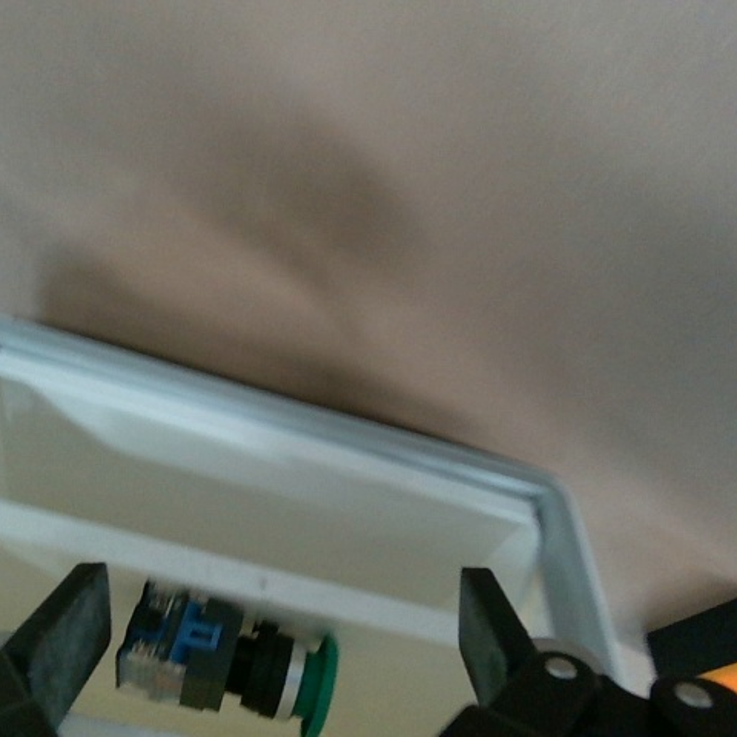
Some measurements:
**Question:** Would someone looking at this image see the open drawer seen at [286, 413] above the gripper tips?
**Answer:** yes

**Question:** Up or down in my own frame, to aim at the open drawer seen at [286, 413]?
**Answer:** up

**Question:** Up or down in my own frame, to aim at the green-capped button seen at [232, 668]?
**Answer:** down

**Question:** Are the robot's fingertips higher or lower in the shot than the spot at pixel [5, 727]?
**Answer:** higher

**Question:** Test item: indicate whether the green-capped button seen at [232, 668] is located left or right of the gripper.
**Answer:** left

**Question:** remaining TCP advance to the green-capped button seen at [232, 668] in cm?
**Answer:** approximately 5.0 cm

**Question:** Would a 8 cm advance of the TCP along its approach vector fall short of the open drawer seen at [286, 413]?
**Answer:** yes

